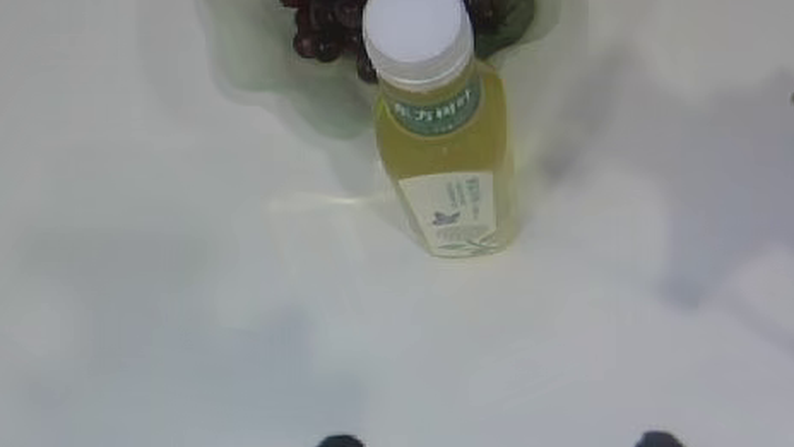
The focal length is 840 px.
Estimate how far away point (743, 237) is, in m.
0.487
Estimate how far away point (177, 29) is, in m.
0.561
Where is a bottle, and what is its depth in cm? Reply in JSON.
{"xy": [442, 131], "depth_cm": 35.6}
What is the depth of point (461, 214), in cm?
42.3
